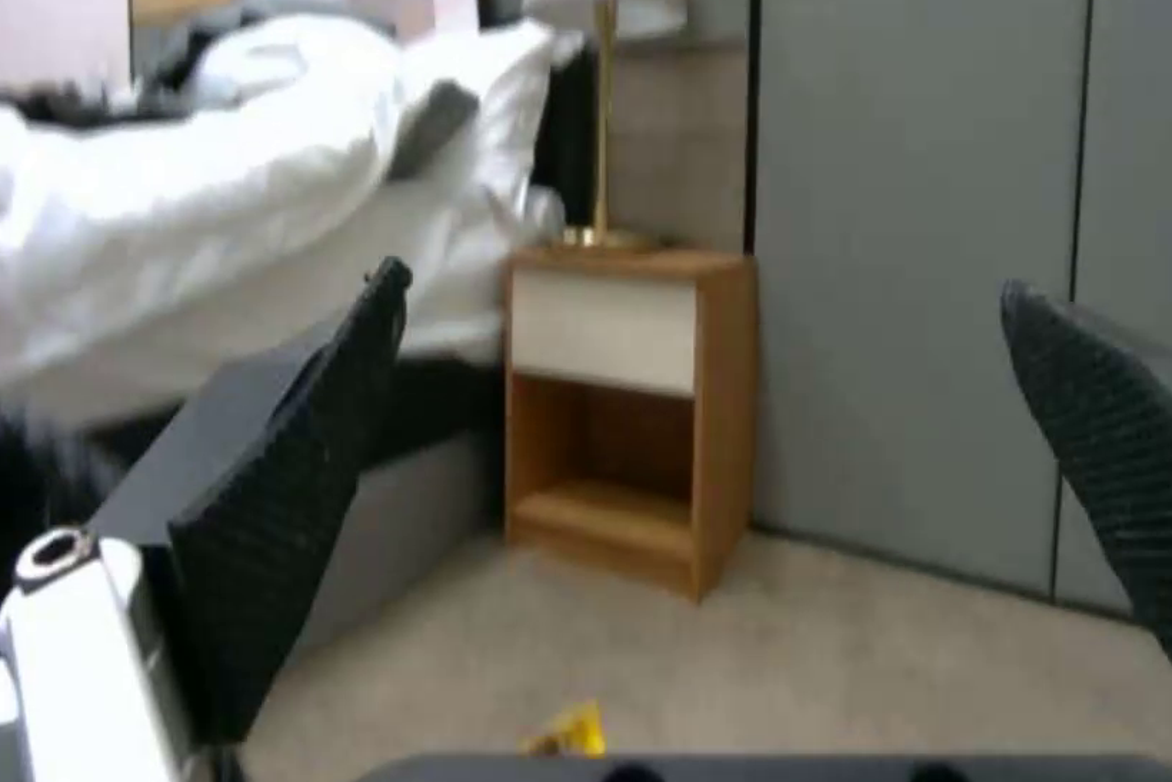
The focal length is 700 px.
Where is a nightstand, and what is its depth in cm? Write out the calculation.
Location: (633, 415)
Edge pixels: (505, 413), (755, 421)
Span in pixels = sqrt((755 - 505)**2 + (421 - 413)**2) = 250 px
True span ~ 46.8 cm
Depth = focal length * true span / span in pixels = 700 * 46.8 / 250 = 131.0 cm
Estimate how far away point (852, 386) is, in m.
1.290
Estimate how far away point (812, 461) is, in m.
1.334
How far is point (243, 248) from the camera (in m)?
0.802
